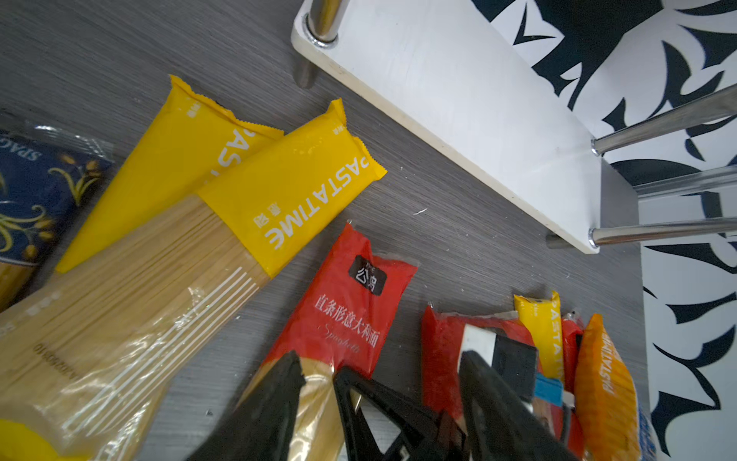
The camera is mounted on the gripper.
Question: How big is the gap between the gripper tips and the yellow PASTATIME pack at (277, 199)?
Answer: 15.3cm.

Question: Determine if the end effector, advanced 20cm along its pointing direction, would still be short of the red spaghetti pack at (336, 330).
Answer: No.

Question: In this wrist-cam shot, is the red spaghetti pack at (336, 330) on the left or the right side of the fingers?
Answer: Left.

